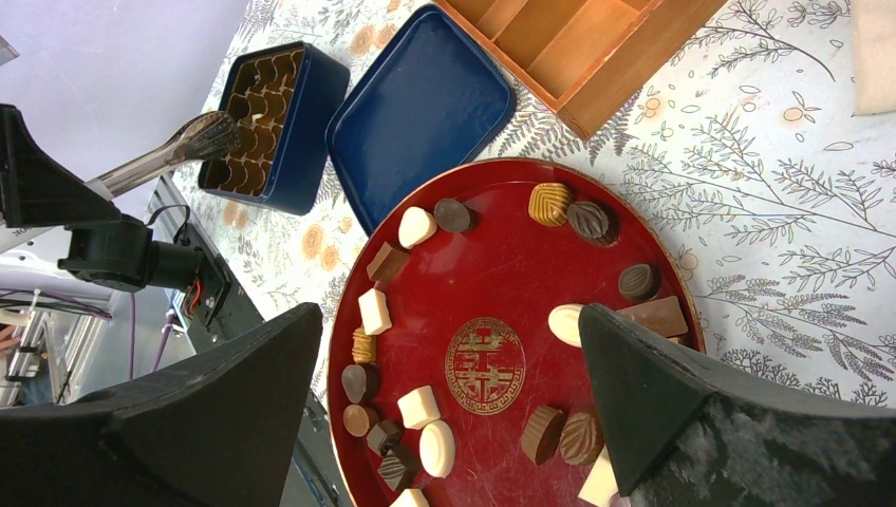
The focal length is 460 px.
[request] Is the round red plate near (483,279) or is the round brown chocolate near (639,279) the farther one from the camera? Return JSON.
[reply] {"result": "round red plate"}
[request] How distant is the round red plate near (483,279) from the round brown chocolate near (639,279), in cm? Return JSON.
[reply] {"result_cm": 12.1}
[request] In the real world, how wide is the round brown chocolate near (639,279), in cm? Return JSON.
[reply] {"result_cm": 2.3}
